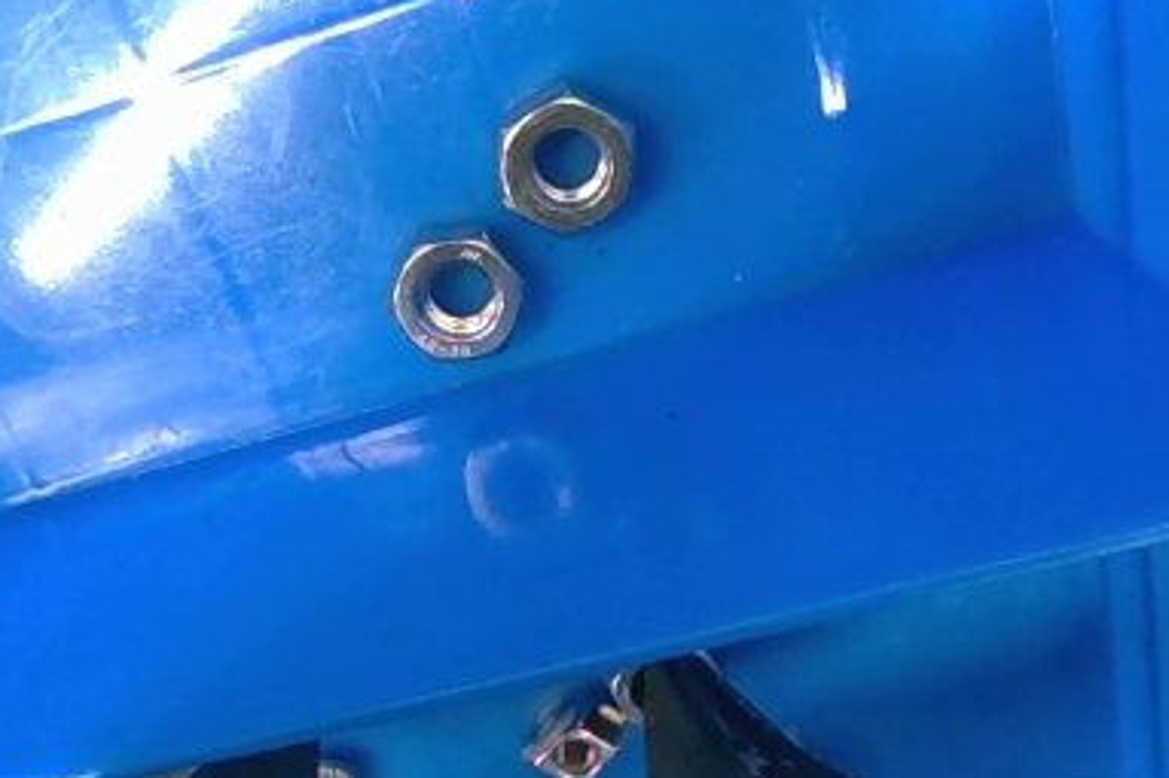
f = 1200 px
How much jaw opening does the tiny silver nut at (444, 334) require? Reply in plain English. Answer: My estimate is 0.5 inches.
